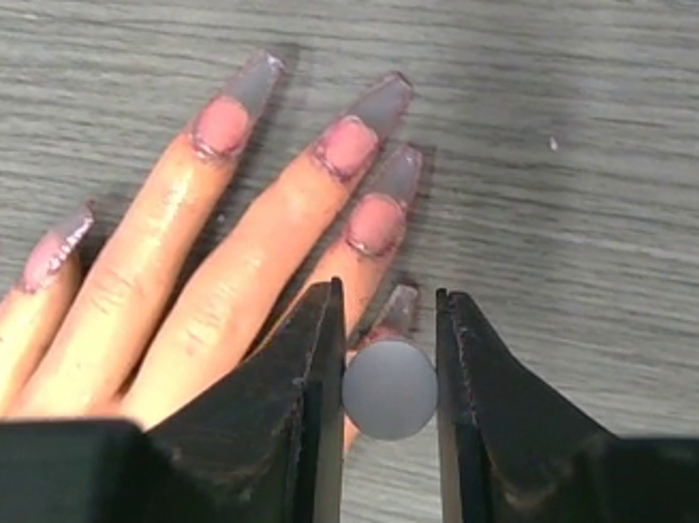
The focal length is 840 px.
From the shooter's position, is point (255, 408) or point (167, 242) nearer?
point (255, 408)

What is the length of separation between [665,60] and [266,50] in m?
0.080

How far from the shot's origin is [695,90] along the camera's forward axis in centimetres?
15.0

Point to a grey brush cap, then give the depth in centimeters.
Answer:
[392, 391], 11.5 centimeters

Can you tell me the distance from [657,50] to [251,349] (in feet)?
0.332

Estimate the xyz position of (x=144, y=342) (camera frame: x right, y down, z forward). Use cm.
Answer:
(-4.3, 1.7, 18.2)

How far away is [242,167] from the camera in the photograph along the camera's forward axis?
7.23 inches

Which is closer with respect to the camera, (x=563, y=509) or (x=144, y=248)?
(x=563, y=509)

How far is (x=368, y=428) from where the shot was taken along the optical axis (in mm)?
117

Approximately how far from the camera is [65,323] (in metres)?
0.185

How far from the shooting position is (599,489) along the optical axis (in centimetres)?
3.4

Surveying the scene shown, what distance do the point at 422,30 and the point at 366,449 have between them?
0.317 feet

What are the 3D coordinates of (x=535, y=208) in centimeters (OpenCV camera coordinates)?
(3.8, -1.1, 16.7)

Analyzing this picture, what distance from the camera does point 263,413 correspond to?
90 mm

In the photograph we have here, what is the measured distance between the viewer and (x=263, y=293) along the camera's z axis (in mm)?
171

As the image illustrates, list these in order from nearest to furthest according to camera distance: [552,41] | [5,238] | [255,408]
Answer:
[255,408] < [552,41] < [5,238]

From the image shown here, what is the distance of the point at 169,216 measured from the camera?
17.1 centimetres

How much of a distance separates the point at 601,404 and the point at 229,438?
0.115m
